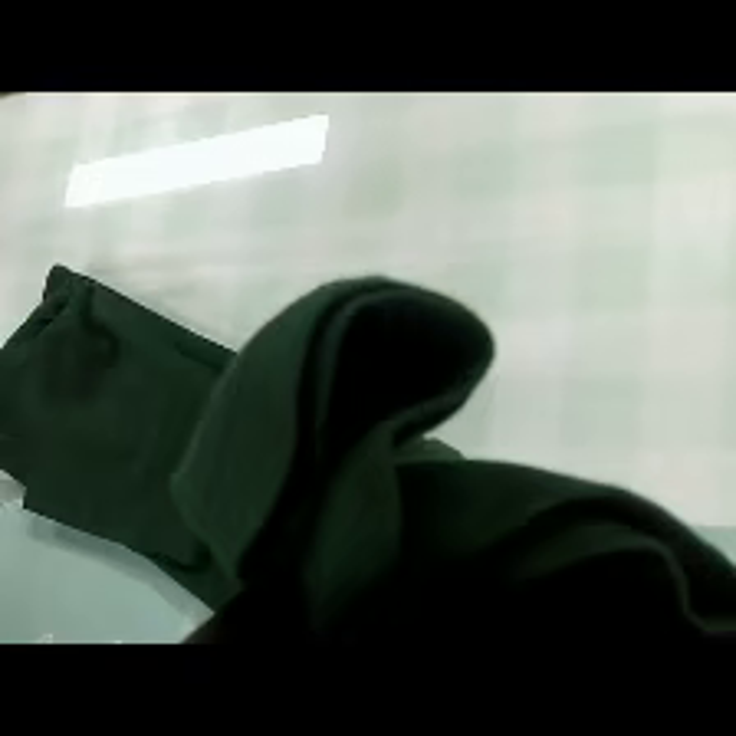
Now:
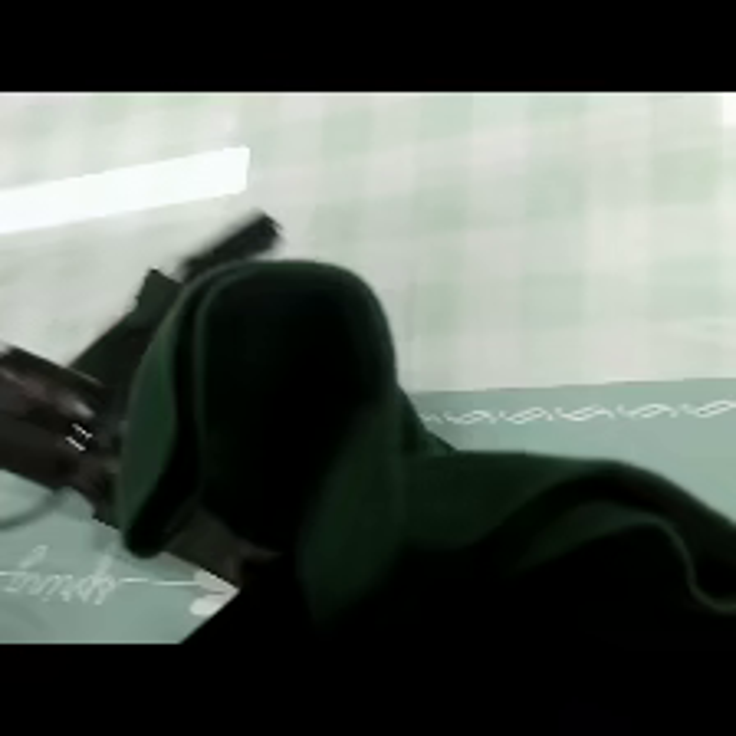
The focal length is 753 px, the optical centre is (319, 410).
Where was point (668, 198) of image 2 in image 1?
out of view
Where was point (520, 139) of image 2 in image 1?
[581, 212]
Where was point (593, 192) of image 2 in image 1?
[667, 286]
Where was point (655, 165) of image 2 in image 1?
out of view
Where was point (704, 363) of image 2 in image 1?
out of view
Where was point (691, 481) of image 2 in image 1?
out of view
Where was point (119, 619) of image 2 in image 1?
out of view
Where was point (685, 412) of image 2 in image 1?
out of view
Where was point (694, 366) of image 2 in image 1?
out of view
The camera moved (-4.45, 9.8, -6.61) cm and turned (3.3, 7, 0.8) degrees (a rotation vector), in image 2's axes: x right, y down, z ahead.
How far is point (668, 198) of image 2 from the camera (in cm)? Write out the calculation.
Match in image 1: out of view, so can't triangulate
Depth: about 47.6 cm
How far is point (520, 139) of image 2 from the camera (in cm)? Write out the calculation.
Match in image 1: (581, 212)
Lens distortion: small
Without the rotation = (581, 212) rotated by (-3.3, -7, -0.8) degrees = (477, 261)
Shift in y = 261 - 139 = 122 px
Pixels from centre = 261 - 410 = -149 px
Depth = (focal length * move down - pixels from centre * move ahead) / shift = (753 * 9.8 - (-149) * (-6.61)) / 122 = (7379.4 - 984.89) / 122 = 6394.51 / 122 = 52.4 cm
